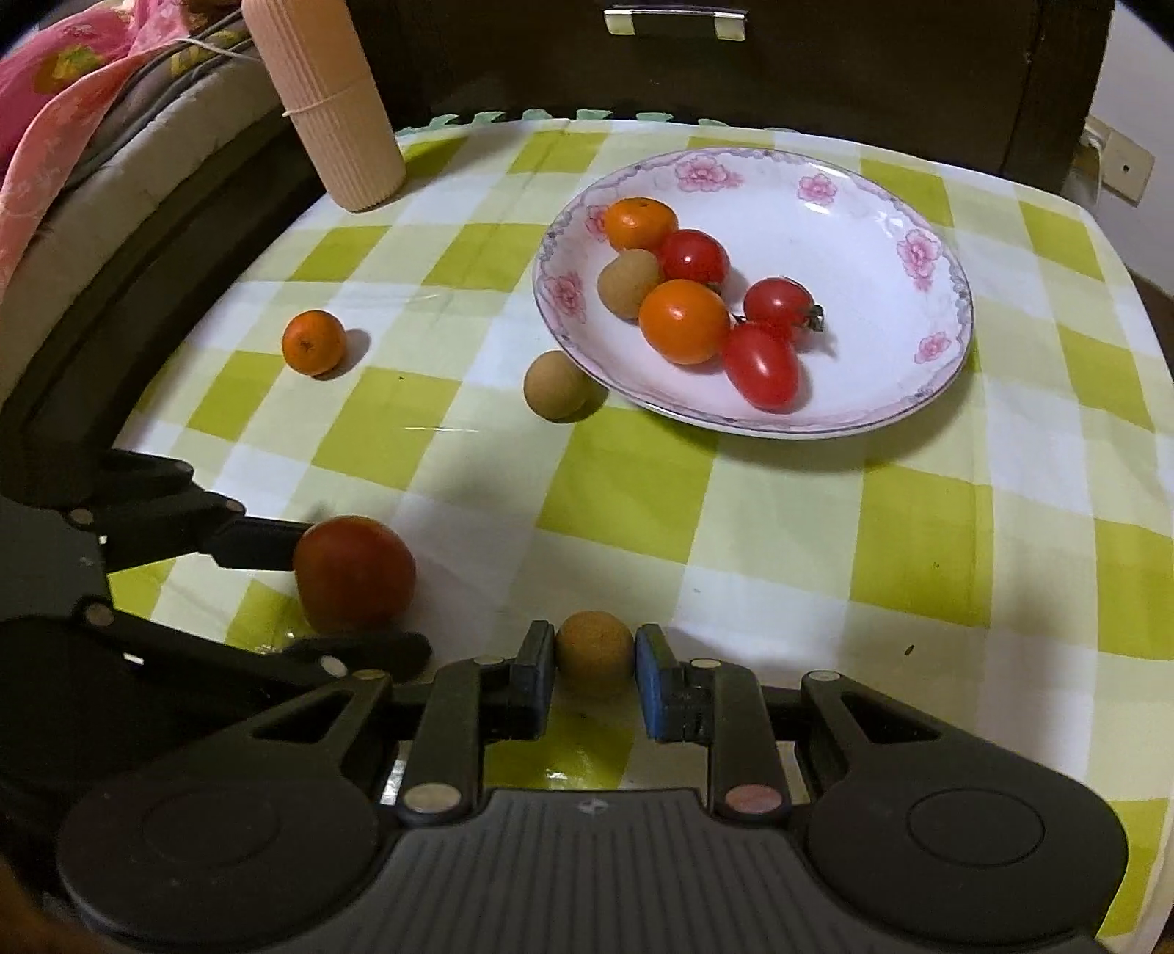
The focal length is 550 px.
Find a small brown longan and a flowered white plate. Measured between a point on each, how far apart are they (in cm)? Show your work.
Small brown longan: pixel (592, 652), depth ≈ 13.5 cm
Flowered white plate: pixel (880, 234), depth ≈ 20.8 cm
Difference across the image ≈ 21.5 cm
Depth difference = 20.8 - 13.5 = 7.3 cm
Distance = √(difference across the image² + depth difference²) = √(21.5² + 7.3²) = 22.7 cm
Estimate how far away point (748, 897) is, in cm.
4.1
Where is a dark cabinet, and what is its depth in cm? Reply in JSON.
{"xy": [734, 66], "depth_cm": 25.8}
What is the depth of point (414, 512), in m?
0.20
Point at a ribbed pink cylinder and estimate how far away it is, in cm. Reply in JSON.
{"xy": [330, 102], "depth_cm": 23.0}
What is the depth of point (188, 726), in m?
0.08
